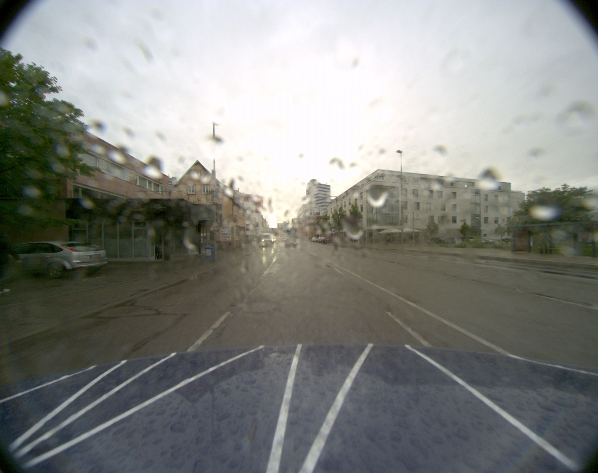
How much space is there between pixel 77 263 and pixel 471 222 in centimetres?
6991

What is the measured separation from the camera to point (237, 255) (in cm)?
2061

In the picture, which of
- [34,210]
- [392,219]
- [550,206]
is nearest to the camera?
[34,210]

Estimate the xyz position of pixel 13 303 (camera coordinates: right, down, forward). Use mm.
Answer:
(-7753, 1742, 5680)

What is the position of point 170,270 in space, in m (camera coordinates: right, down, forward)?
(-7.07, 1.73, 11.49)

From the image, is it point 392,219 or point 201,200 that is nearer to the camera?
point 201,200

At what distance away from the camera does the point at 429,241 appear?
136 feet

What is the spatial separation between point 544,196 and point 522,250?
5.22 m

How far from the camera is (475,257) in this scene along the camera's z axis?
1368 cm

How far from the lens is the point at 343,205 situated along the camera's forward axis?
65020 millimetres

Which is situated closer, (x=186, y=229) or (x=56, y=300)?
(x=56, y=300)

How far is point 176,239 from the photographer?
18.6 meters

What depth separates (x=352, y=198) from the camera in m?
57.0

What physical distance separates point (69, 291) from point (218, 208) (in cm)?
932

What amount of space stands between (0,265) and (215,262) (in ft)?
31.2

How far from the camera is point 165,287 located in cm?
797

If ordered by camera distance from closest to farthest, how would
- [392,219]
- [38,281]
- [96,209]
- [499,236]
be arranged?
[38,281] → [96,209] → [392,219] → [499,236]

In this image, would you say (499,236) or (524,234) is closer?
(524,234)

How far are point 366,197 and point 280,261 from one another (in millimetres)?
38685

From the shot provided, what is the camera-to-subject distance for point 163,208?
47.7 feet

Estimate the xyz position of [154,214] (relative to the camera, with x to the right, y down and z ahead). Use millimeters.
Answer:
(-9980, -1634, 14356)

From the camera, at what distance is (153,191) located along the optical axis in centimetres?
2361

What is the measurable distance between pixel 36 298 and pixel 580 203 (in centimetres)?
3324
